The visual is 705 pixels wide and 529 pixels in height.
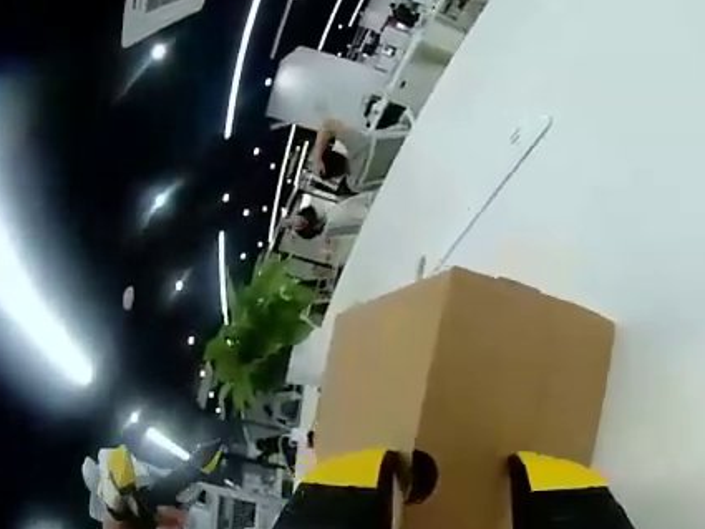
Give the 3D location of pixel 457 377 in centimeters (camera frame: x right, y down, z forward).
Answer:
(3.3, 3.7, 10.6)

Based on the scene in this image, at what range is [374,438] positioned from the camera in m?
0.137

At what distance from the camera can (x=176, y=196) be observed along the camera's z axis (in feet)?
12.721

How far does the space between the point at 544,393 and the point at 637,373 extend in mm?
52

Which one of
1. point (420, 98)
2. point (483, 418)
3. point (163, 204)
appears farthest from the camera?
point (163, 204)

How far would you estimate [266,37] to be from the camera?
13.949ft

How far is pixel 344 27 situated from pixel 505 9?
5967 mm

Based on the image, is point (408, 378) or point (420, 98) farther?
point (420, 98)

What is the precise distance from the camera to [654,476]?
79mm

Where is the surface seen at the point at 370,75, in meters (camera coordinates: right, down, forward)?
(0.131, -2.985, 4.983)

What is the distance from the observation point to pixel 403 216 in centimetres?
64.6

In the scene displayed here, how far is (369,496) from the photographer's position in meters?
0.081

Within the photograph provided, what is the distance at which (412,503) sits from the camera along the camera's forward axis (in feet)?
0.309

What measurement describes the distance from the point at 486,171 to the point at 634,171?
0.676ft

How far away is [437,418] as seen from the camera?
10.2 cm

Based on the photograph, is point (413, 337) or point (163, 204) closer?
point (413, 337)

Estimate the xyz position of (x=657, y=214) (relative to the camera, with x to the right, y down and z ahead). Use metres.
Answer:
(0.143, -0.029, 0.120)

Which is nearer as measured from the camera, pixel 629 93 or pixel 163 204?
pixel 629 93

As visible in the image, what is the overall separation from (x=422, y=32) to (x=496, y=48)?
102.46 inches

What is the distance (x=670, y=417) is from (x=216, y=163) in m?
5.021

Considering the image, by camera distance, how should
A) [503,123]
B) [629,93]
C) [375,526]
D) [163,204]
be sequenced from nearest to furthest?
1. [375,526]
2. [629,93]
3. [503,123]
4. [163,204]

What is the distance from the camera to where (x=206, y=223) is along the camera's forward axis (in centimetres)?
467.1

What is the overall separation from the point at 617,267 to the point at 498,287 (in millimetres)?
85
